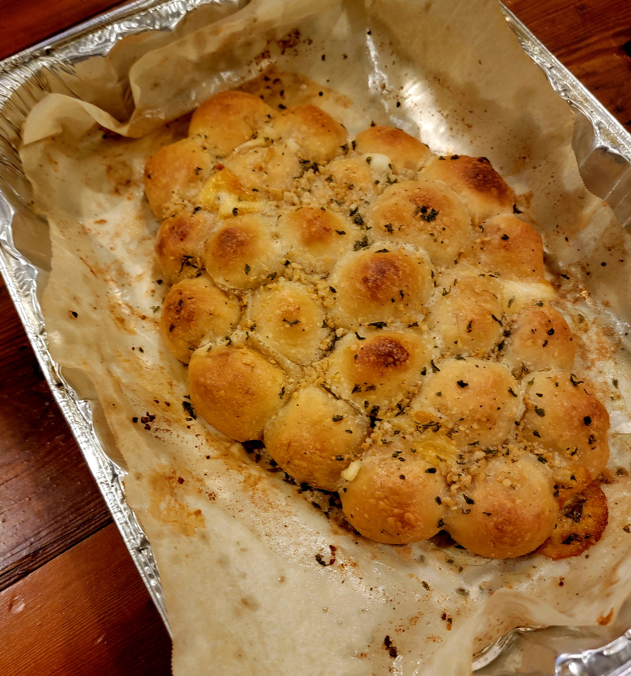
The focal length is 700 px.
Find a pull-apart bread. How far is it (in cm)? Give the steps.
Position in the image: (378, 328)
Endpoints: (185, 138), (594, 541)
Size in the image = √((594 − 185)² + (541 − 138)²) = 574 px
Physical size ≈ 25.6 cm
Distance from the camera = focal length × physical size ÷ size in the image = 700 × 25.6 ÷ 574 = 31.2 cm
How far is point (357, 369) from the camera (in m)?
0.297
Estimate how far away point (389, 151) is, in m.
0.359
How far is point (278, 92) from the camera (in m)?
0.398
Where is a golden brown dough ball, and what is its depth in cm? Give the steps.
Position in the image: (506, 510)
Endpoints: (463, 546), (549, 472)
Size in the image = √((549 − 463)² + (546 − 472)²) = 113 px
Physical size ≈ 4.7 cm
Distance from the camera = focal length × physical size ÷ size in the image = 700 × 4.7 ÷ 113 = 29.1 cm
